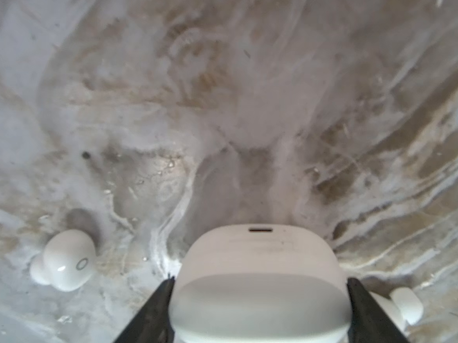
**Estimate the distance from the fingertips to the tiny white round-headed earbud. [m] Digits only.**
0.067

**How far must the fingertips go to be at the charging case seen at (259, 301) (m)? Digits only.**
0.015

